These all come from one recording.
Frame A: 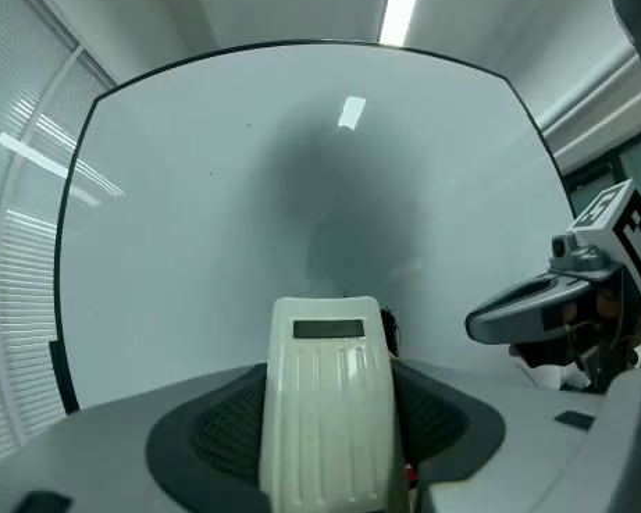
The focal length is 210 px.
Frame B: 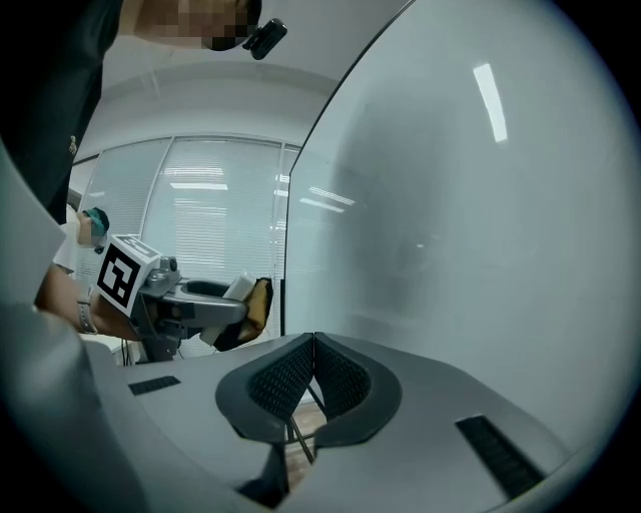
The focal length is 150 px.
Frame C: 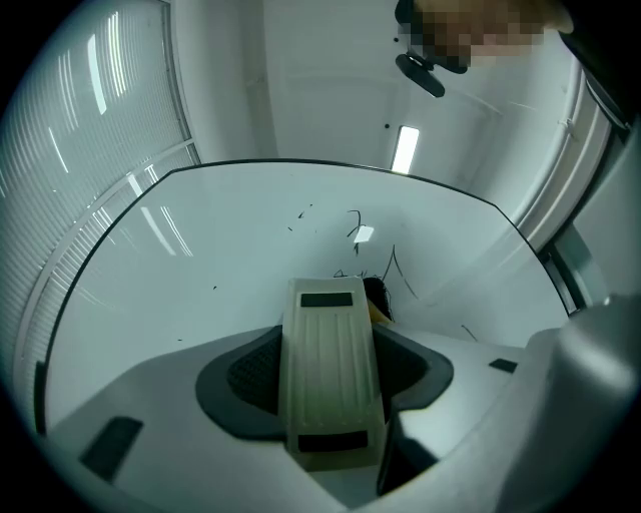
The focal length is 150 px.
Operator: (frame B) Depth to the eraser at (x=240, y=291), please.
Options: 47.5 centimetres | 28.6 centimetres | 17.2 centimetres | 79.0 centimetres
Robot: 17.2 centimetres
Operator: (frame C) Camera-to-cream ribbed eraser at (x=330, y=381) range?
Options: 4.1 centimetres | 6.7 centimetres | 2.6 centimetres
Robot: 6.7 centimetres
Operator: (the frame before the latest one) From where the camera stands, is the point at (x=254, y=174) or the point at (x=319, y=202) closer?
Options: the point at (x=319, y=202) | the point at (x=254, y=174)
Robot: the point at (x=319, y=202)
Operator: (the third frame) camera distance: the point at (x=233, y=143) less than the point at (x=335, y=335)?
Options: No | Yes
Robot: No
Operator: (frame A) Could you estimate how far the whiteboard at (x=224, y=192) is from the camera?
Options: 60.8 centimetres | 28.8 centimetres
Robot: 28.8 centimetres
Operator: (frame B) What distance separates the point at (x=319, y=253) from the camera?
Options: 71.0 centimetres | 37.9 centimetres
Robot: 37.9 centimetres
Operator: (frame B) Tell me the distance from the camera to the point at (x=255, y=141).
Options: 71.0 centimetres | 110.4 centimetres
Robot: 110.4 centimetres
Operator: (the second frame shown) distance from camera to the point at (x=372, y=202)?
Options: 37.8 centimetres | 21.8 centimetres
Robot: 21.8 centimetres
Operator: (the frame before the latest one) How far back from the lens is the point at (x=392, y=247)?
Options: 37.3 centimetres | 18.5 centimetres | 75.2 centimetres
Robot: 18.5 centimetres
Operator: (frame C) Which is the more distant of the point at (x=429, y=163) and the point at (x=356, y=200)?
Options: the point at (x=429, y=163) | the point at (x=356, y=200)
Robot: the point at (x=429, y=163)
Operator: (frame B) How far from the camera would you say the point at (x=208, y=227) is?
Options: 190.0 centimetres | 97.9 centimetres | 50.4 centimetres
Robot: 97.9 centimetres
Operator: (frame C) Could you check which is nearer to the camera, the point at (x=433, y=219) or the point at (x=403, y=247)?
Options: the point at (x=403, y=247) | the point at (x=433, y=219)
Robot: the point at (x=403, y=247)
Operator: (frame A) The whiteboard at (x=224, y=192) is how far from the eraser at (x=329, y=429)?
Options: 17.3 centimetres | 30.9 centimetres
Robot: 30.9 centimetres
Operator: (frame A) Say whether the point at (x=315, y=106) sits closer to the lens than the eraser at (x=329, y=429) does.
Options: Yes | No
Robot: No
